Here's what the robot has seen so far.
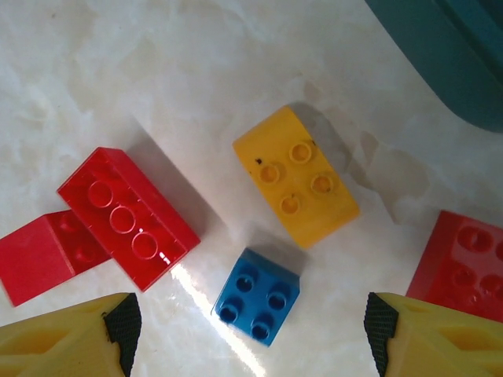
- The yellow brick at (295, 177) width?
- about 3.1 cm
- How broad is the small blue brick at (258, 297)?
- about 3.1 cm
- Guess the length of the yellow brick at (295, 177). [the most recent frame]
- about 6.0 cm
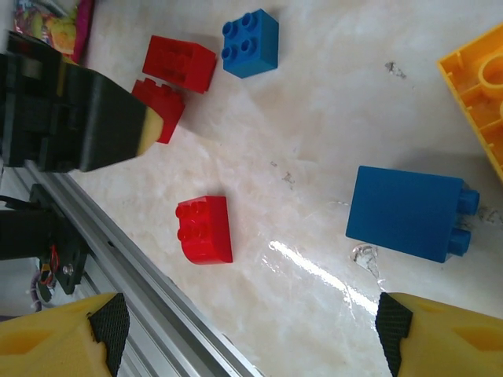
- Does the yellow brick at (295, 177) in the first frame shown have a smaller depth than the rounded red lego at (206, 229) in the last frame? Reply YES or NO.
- YES
